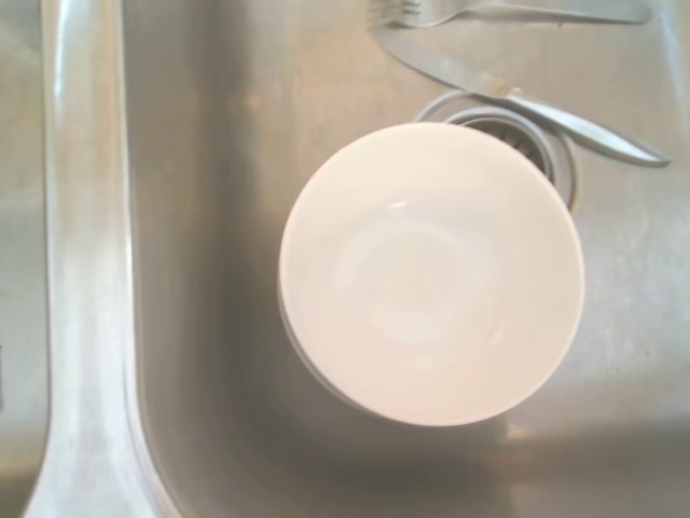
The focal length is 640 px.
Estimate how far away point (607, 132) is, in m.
0.429
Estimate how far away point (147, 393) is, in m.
0.218
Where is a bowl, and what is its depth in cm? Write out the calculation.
Location: (431, 273)
Endpoints: (278, 274), (583, 274)
Apparent span = 583 - 278 = 305 px
Real span ≈ 15.2 cm
Depth = focal length × real span / apparent span = 640 × 15.2 / 305 = 31.9 cm
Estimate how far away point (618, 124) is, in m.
0.431
